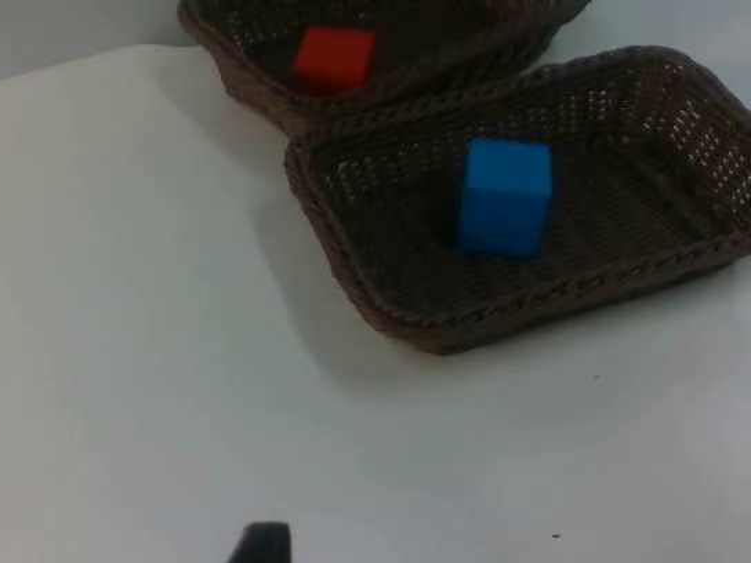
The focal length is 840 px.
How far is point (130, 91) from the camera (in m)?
0.70
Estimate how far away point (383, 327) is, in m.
0.45
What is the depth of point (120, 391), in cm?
50.0
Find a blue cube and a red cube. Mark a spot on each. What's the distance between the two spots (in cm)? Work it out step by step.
Blue cube: at (505, 196), depth ≈ 50.3 cm
Red cube: at (332, 58), depth ≈ 59.4 cm
Gap across the image ≈ 15.1 cm
Depth gap = 59.4 − 50.3 = 9.1 cm
Distance = √(gap across the image² + depth gap²) = √(15.1² + 9.1²) = 17.6 cm
